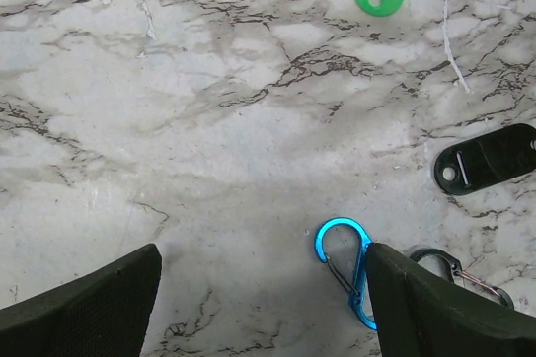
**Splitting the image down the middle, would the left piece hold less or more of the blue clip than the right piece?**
less

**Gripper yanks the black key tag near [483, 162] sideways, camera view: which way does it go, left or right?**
left

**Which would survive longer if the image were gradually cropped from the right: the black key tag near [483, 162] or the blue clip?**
the blue clip

